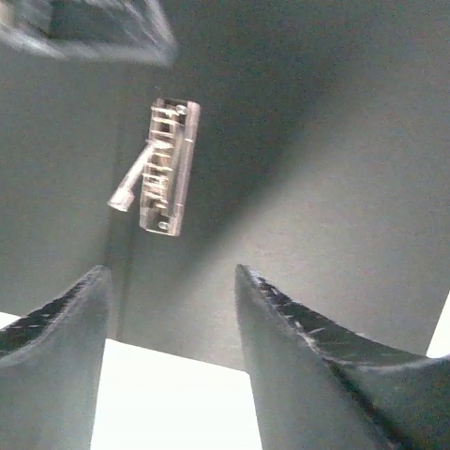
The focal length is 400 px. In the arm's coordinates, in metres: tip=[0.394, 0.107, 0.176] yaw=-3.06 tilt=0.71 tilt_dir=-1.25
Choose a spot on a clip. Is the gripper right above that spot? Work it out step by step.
Clip: pixel (169, 167)
Where the gripper would land: (215, 207)
Error right in the picture ≈ -0.036 m
Error up in the picture ≈ 0.030 m
Picture right, in the arm's axes = (cos(yaw), sin(yaw)) = (cos(-3.06), sin(-3.06)) = (-0.997, -0.082)
Picture up, in the arm's axes = (-sin(yaw), cos(yaw)) = (0.082, -0.997)
Move = error right × picture right + error up × picture up = -0.036 × (-0.997, -0.082) + 0.030 × (0.082, -0.997) = (0.038, -0.027) m
New position = tip + move = (0.394, 0.107) + (0.038, -0.027) = (0.432, 0.080) m
Length of the move = √(0.038² + (-0.027)²) = 0.047 m
Lined up (within 0.02 m)? 0.047 ≥ 0.02, so no
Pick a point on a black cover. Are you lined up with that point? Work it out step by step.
Black cover: pixel (336, 141)
Where the gripper would land: (215, 207)
Error right in the picture ≈ 0.082 m
Error up in the picture ≈ 0.049 m
Picture right, in the arm's axes = (cos(yaw), sin(yaw)) = (cos(-3.06), sin(-3.06)) = (-0.997, -0.082)
Picture up, in the arm's axes = (-sin(yaw), cos(yaw)) = (0.082, -0.997)
Move = error right × picture right + error up × picture up = 0.082 × (-0.997, -0.082) + 0.049 × (0.082, -0.997) = (-0.078, -0.056) m
New position = tip + move = (0.394, 0.107) + (-0.078, -0.056) = (0.316, 0.051) m
Length of the move = √((-0.078)² + (-0.056)²) = 0.096 m
Lined up (within 0.02 m)? 0.096 ≥ 0.02, so no
